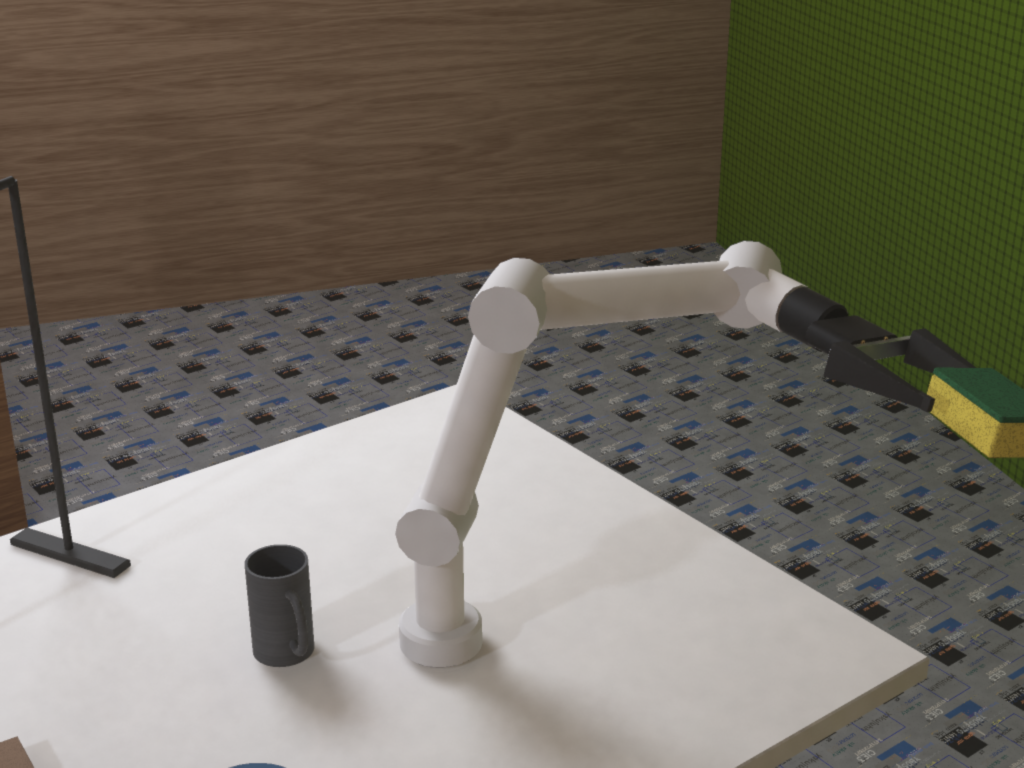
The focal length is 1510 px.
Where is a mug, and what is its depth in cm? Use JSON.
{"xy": [279, 605], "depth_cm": 157.1}
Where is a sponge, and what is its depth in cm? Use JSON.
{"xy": [981, 409], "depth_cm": 131.5}
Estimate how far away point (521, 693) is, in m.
1.56
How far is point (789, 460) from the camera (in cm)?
394.0
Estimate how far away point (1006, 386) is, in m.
1.36
